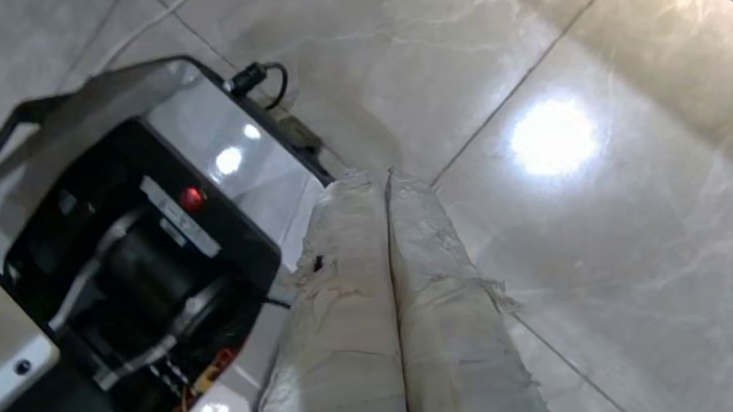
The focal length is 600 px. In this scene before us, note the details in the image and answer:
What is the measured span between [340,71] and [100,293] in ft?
1.513

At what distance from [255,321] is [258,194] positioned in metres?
0.147

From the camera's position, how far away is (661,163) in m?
0.808

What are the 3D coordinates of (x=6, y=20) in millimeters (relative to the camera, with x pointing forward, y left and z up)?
(997, 614, 316)

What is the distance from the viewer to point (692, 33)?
0.800 m

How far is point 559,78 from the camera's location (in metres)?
0.836

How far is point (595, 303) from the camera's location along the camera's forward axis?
2.691 feet

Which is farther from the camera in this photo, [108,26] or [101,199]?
[108,26]

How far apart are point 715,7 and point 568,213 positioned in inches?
12.41

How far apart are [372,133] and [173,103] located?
0.999ft

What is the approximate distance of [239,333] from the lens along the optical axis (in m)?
0.711

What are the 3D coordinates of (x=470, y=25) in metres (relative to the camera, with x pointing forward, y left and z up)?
(0.861, -0.145, 0.252)

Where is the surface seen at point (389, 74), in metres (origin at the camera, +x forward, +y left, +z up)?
(0.885, -0.033, 0.189)

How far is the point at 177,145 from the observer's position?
69.2cm

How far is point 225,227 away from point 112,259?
0.190 meters

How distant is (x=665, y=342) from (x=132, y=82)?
753 millimetres

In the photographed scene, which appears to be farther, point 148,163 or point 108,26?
point 108,26

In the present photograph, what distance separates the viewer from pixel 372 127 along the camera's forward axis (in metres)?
0.890

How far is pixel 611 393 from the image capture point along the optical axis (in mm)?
811

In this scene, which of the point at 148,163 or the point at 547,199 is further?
the point at 547,199

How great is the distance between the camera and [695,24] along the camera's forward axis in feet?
2.623
